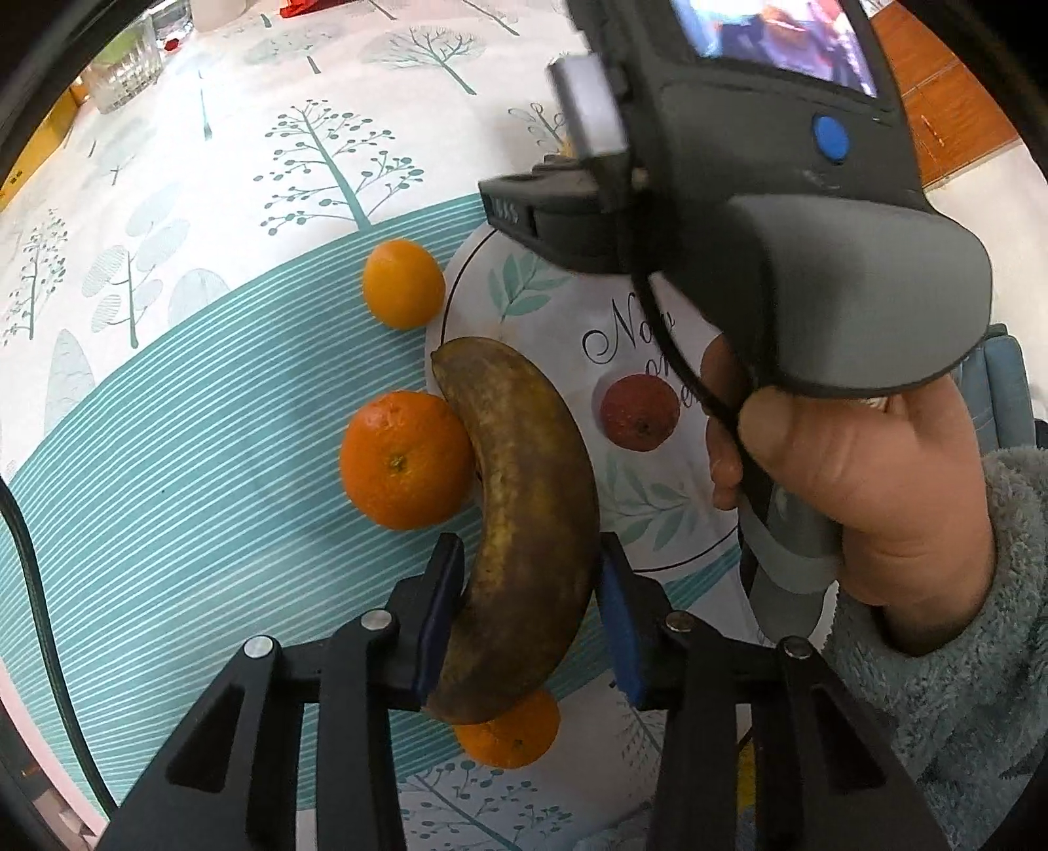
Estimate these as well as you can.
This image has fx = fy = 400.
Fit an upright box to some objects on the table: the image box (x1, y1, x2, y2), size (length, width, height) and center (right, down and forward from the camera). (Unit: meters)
orange fruit: [362, 239, 445, 330]; [0.033, 0.030, 0.027]; [-0.047, -0.051, 0.147] m

